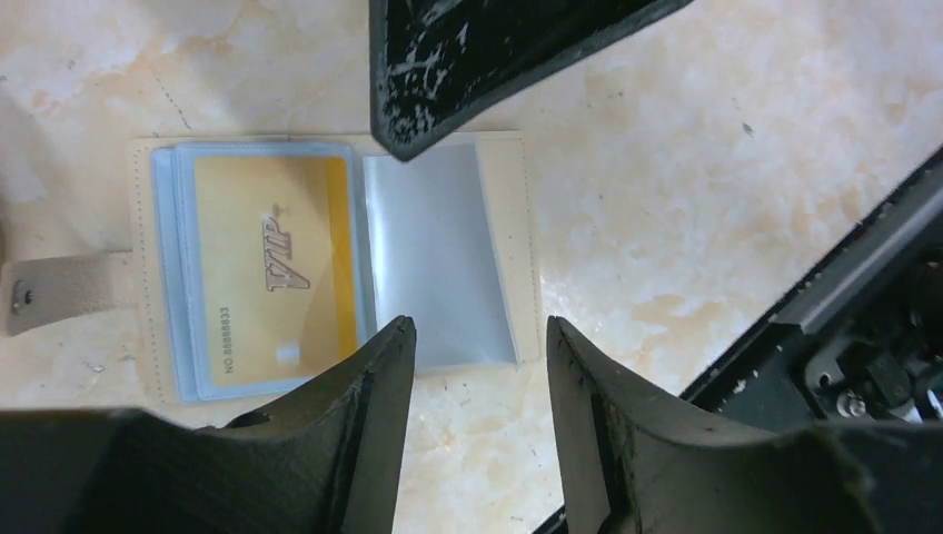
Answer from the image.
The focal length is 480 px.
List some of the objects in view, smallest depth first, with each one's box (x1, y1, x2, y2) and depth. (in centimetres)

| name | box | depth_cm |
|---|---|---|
| beige card wallet | [0, 132, 543, 404] | 18.1 |
| yellow card | [195, 157, 357, 387] | 18.2 |

